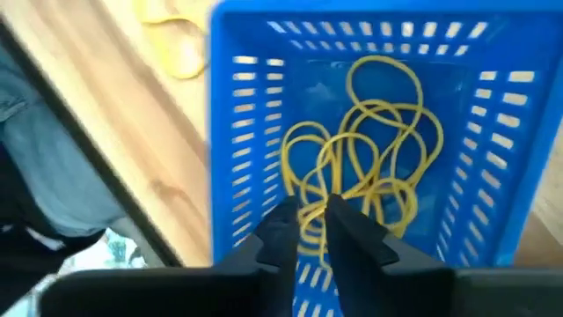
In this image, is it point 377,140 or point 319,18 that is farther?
point 377,140

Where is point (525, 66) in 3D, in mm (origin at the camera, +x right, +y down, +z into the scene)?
(73, -29, 87)

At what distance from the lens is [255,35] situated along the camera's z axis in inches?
4.66

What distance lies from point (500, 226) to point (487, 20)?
0.064m

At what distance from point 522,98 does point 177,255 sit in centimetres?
25.1

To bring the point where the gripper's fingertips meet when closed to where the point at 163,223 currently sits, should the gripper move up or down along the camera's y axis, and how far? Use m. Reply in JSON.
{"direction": "down", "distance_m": 0.034}

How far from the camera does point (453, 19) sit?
8.4 cm

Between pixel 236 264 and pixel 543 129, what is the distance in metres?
0.089

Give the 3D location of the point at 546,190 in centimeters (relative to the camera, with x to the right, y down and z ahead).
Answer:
(12.0, 1.4, 13.1)

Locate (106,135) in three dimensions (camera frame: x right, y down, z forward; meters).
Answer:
(-0.150, -0.021, 0.234)

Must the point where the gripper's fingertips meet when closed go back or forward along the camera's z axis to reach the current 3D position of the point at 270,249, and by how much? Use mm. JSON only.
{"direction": "back", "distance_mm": 45}

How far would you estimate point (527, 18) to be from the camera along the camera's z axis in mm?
76

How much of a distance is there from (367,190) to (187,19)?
149mm

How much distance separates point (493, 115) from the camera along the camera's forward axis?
4.16 inches

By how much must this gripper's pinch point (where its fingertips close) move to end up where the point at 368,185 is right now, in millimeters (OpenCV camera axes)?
(32, -5, 44)

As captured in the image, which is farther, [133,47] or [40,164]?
[40,164]

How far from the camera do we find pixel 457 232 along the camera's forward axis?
0.408 ft

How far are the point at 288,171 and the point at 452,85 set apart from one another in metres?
0.095

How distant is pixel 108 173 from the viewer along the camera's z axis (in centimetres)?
24.5

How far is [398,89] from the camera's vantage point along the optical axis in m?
0.139

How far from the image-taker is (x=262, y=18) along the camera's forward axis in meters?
0.104

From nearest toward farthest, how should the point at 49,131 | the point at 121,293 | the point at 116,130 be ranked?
the point at 121,293
the point at 116,130
the point at 49,131

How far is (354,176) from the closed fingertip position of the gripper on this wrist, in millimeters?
56

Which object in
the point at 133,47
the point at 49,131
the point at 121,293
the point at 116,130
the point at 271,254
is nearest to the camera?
the point at 121,293

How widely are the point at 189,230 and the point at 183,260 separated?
0.107 ft

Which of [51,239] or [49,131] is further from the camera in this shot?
[51,239]

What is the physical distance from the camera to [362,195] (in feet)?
0.503
